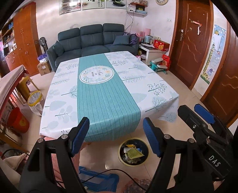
### The bench @ (104,92) — depth? Tell me briefly.
0.42 metres.

### What depth does the camera see the point at (95,107) at? Answer in a sentence.
The point at (95,107) sits about 0.35 metres away.

### How far back from the trash bin @ (133,151) is the sofa @ (92,41) along the optical axis? Tell me briefly.
1.41 metres behind.

### Compare the depth of the point at (156,80) and the cabinet @ (151,54); which is closer to the camera? Answer in a sentence.
It looks like the point at (156,80) is nearer.

### The cabinet @ (151,54) to the bench @ (104,92), how far? Tell me briefly.
Looks like 1.93 metres.

